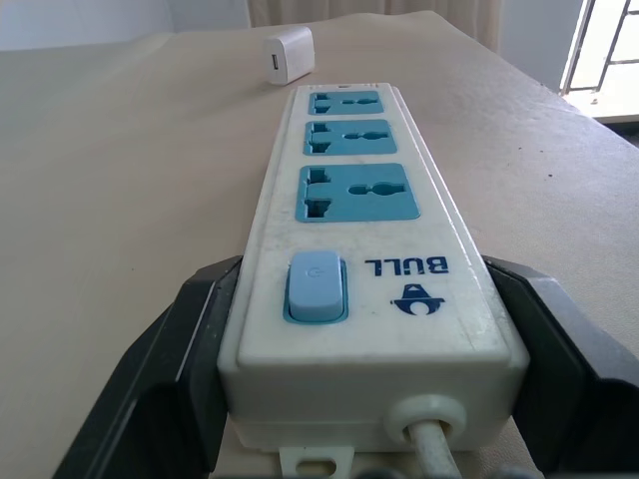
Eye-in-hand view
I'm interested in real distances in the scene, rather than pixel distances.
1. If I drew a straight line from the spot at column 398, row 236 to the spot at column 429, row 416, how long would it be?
0.041 metres
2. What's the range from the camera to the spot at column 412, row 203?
0.107 metres
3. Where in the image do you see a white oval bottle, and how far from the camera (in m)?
I don't see a white oval bottle.
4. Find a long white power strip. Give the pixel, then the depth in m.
column 359, row 221, 0.102 metres
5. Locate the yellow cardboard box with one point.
This photo doesn't show any yellow cardboard box.
